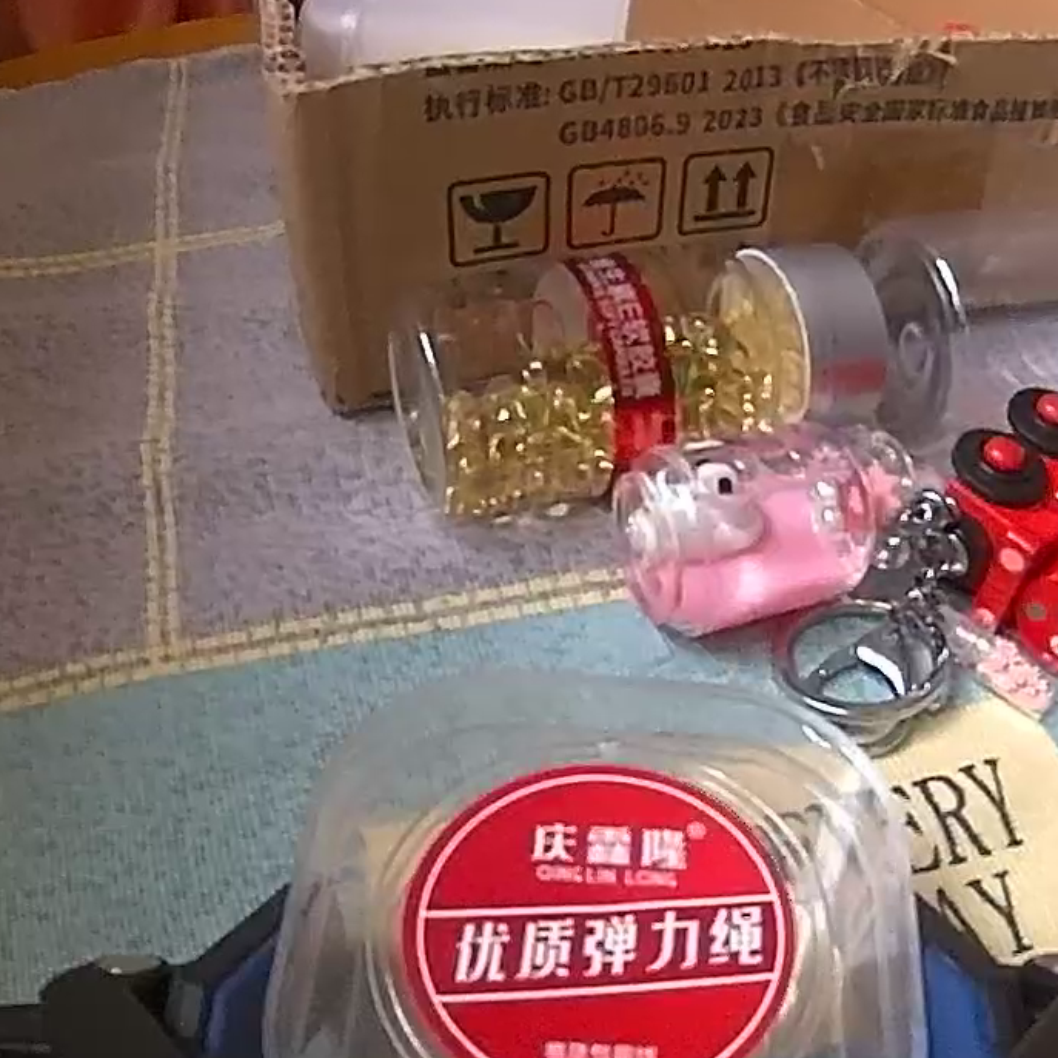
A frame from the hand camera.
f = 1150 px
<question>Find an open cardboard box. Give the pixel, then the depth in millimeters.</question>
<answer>(x=770, y=125), 212 mm</answer>
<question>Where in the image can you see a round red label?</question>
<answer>(x=601, y=926)</answer>
